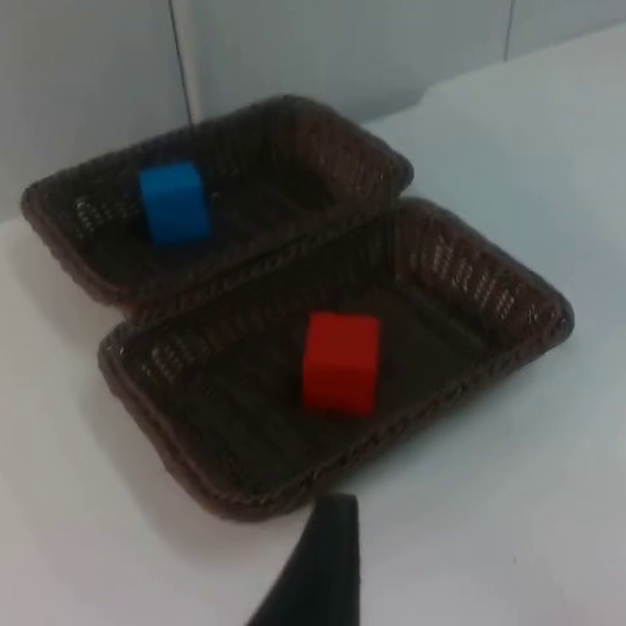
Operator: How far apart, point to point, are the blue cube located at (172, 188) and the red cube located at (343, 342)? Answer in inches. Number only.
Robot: 8.8
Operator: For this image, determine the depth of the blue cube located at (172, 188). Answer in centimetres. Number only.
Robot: 66.0
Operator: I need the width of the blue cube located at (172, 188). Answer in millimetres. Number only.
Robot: 50
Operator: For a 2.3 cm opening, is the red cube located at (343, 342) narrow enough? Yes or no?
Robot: No
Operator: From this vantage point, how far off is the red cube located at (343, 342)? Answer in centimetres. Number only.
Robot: 53.6
